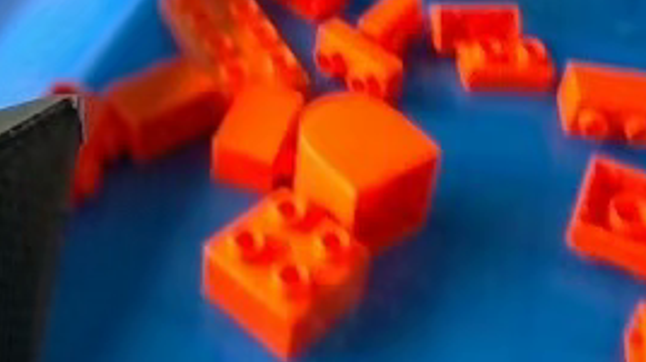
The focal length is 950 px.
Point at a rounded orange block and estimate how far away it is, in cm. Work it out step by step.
Pixel: (365, 167)
Opposite edges: (302, 118), (427, 212)
Span in the image = √((427 − 302)² + (212 − 118)²) = 156 px
Physical span ≈ 4.3 cm
Depth = focal length × physical span ÷ span in the image = 950 × 4.3 ÷ 156 = 26.2 cm
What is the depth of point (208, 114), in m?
0.28
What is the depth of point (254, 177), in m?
0.26
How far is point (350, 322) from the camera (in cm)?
23.7
